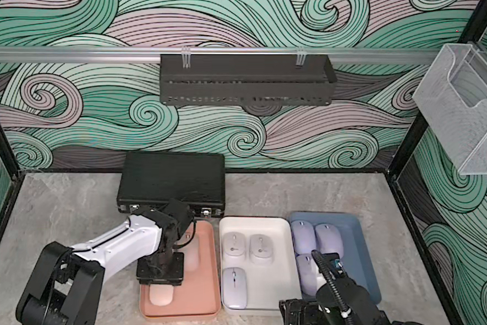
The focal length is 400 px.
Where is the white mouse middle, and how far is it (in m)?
(234, 243), 1.037 m
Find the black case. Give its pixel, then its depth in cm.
(203, 177), 113.0 cm
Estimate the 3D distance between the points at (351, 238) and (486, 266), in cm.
29.6
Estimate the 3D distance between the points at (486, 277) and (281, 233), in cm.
46.7
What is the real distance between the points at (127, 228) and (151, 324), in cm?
36.2
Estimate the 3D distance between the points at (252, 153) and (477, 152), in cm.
58.2
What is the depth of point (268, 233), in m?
1.09
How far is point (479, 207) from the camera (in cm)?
93.3
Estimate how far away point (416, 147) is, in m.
1.17
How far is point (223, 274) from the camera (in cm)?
97.9
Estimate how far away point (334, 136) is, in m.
1.19
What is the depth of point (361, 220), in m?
1.11
